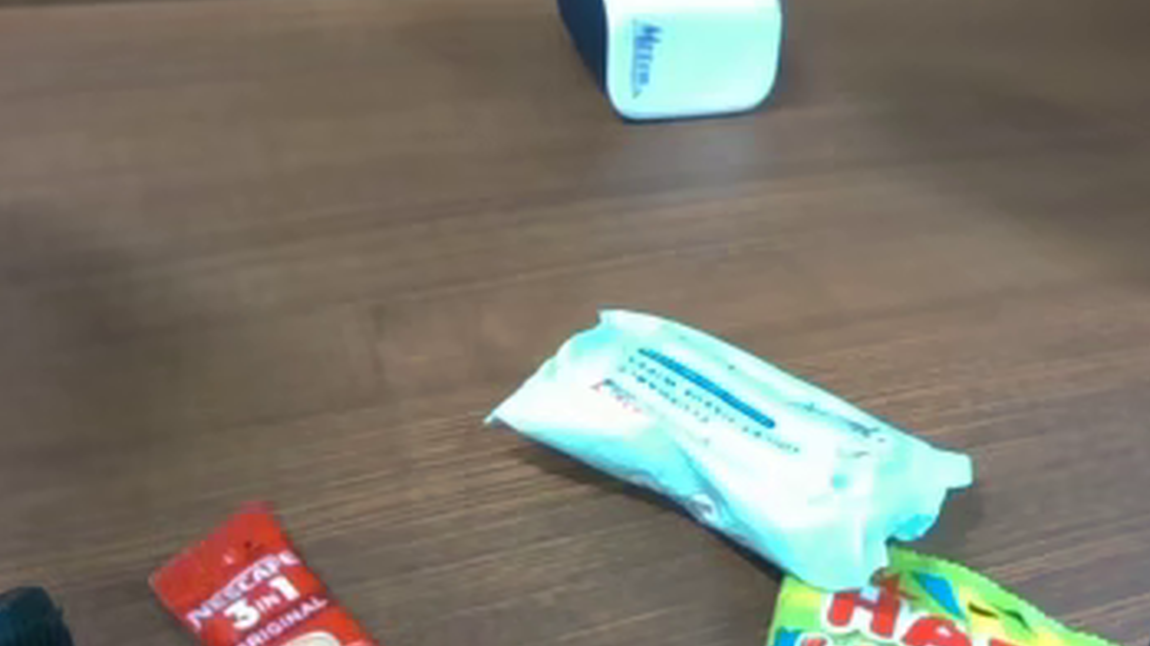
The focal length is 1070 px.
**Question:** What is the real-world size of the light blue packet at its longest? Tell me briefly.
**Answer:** My estimate is 12.0 cm.

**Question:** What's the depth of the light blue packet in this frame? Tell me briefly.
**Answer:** Looks like 32.2 cm.

